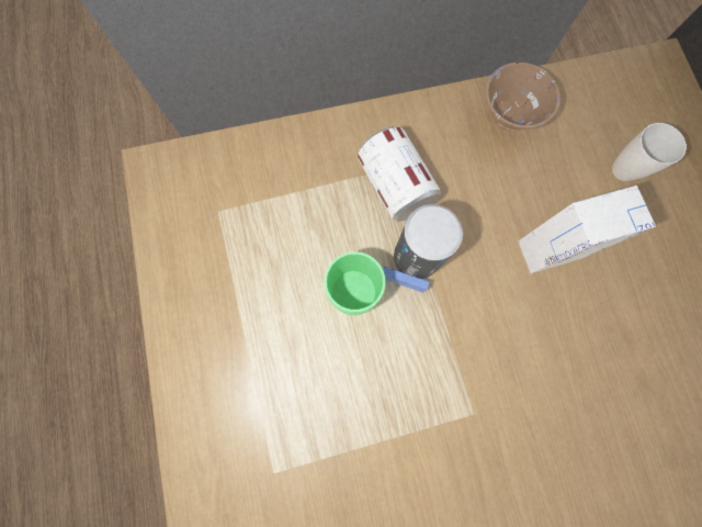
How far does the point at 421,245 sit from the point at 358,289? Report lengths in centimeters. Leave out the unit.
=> 14.0
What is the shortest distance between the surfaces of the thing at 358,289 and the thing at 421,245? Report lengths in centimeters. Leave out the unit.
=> 3.3
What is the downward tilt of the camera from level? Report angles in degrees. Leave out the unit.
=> 77
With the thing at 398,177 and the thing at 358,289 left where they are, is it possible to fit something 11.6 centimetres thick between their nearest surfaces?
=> nope
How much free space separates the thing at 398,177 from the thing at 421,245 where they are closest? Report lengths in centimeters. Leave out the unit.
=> 2.0
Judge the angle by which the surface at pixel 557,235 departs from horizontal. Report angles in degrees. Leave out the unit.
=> 90
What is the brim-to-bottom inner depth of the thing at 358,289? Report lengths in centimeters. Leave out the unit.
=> 8.0
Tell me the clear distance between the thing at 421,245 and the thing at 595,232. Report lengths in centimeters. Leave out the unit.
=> 11.3
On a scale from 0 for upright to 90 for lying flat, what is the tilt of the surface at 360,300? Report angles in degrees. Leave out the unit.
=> 90
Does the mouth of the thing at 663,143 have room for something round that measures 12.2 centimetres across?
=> nope
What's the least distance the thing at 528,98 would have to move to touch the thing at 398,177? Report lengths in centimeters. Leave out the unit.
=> 11.9
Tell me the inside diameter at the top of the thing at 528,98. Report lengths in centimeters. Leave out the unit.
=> 9.6
